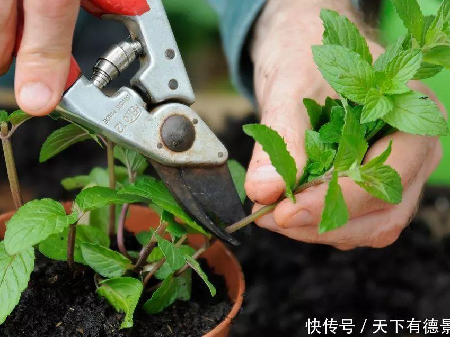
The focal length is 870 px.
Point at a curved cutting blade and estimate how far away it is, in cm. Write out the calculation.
Position in the image: (205, 196)
Edge pixels: (151, 160), (239, 243)
Size in the image = √((239 − 151)² + (243 − 160)²) = 121 px
Physical size ≈ 4.5 cm
Distance = focal length × physical size ÷ size in the image = 870 × 4.5 ÷ 121 = 32.4 cm
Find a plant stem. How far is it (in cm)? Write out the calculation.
Position in the image: (273, 205)
Edge pixels: (227, 231), (332, 172)
Size in the image = √((332 − 227)² + (231 − 172)²) = 120 px
Physical size ≈ 4.4 cm
Distance = focal length × physical size ÷ size in the image = 870 × 4.4 ÷ 120 = 31.9 cm
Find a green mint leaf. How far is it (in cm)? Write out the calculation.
Position in the image: (160, 199)
Edge pixels: (133, 183), (206, 231)
Size in the image = √((206 − 133)² + (231 − 183)²) = 87 px
Physical size ≈ 3.1 cm
Distance = focal length × physical size ÷ size in the image = 870 × 3.1 ÷ 87 = 31.0 cm
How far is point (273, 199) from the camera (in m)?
0.32
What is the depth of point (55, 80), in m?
0.29
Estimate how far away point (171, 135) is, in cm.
31.4
